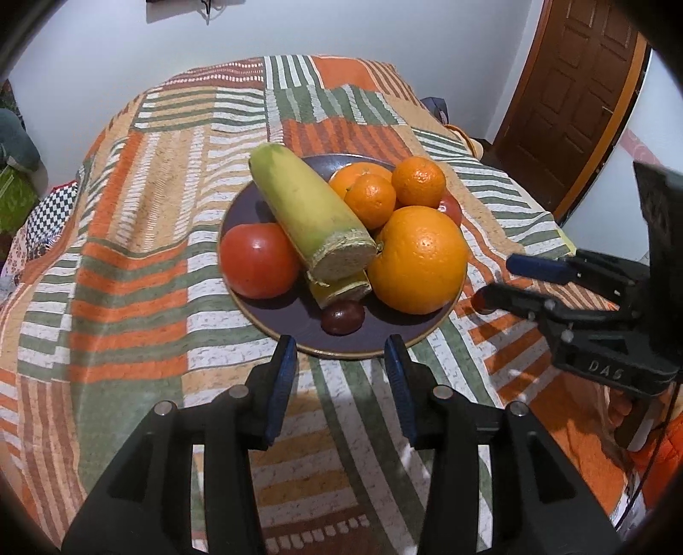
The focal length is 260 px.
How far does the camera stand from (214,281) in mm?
167

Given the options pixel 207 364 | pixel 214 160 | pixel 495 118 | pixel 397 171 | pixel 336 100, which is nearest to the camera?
pixel 207 364

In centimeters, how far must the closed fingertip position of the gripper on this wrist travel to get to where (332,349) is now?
2.1

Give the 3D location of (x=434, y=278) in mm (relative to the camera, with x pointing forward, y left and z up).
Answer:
(136, -50, -2)

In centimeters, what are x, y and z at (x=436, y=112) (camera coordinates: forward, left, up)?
(114.4, -50.3, 87.6)

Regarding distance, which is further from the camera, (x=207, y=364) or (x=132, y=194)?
(x=132, y=194)

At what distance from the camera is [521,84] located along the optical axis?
120.9cm

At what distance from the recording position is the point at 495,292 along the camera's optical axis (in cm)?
14.6

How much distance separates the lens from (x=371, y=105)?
0.374 m

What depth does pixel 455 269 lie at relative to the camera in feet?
0.458

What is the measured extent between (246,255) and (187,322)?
0.067m

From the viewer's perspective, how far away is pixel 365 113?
14.03 inches

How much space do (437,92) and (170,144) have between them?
1.665 m

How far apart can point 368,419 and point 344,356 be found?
0.129 ft

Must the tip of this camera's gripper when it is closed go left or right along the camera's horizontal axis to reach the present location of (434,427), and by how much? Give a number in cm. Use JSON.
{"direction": "right", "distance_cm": 2.6}

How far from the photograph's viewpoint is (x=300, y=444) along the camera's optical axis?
119 mm

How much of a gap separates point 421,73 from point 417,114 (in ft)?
3.882

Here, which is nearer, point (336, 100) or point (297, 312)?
point (297, 312)

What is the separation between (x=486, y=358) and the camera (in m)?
0.156

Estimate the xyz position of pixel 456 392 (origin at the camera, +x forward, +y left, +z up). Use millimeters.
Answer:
(72, -36, -37)

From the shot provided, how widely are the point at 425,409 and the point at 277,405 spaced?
48mm

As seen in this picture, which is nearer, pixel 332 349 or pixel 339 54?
pixel 332 349

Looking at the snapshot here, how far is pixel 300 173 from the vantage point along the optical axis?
0.473 feet

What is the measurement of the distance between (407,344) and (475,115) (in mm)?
2133

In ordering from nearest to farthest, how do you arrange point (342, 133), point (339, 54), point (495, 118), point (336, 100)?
point (342, 133), point (336, 100), point (339, 54), point (495, 118)

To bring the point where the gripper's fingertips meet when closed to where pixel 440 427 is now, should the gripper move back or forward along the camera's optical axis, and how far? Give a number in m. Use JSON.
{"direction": "back", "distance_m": 0.069}

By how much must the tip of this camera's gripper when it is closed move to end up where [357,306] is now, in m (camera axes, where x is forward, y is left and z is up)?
(0.031, -0.010, 0.016)
